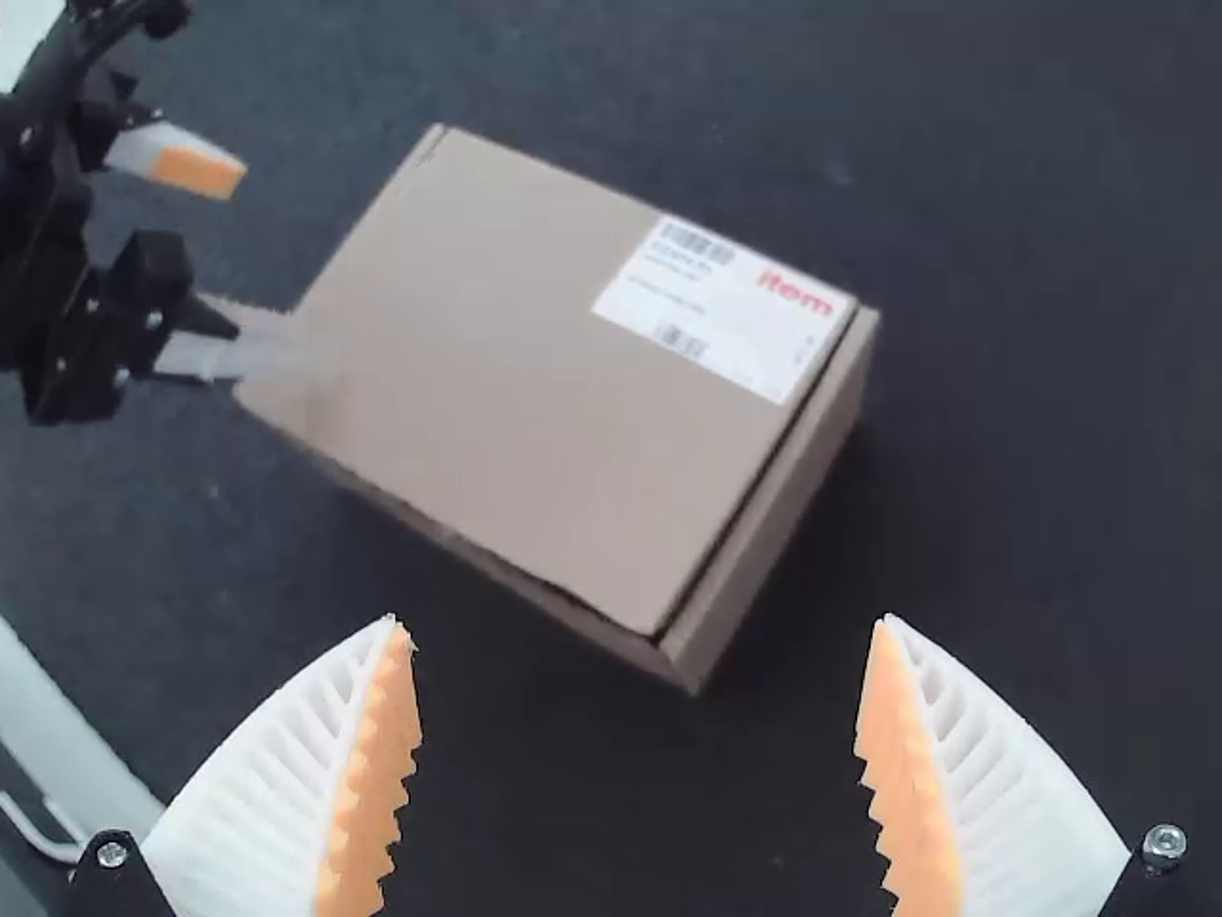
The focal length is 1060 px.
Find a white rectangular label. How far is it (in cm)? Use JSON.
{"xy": [722, 306], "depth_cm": 31.7}
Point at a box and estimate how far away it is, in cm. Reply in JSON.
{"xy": [604, 400], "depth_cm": 31.0}
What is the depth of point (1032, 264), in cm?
41.2
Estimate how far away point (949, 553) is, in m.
0.378
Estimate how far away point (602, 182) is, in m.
0.452
